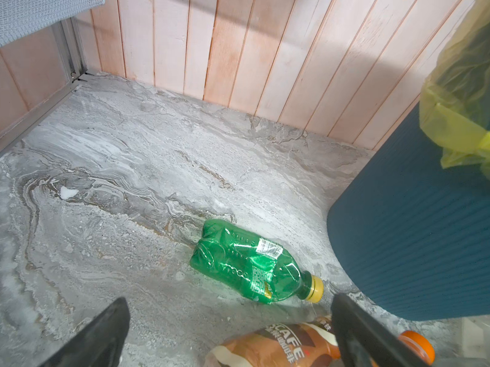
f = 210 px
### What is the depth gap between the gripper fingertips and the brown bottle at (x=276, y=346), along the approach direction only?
3.9 centimetres.

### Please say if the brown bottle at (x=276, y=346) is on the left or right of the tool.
Right.

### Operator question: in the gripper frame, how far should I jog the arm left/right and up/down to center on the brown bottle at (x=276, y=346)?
4.1 centimetres to the right; 10.2 centimetres down.

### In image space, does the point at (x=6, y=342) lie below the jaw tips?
Yes.

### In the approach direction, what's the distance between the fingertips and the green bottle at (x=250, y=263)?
11.3 centimetres.

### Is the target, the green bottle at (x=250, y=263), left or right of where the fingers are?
Right.

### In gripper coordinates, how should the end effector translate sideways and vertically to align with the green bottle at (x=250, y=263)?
2.5 centimetres to the right; 8.8 centimetres down.

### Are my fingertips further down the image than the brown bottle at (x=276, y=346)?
No.

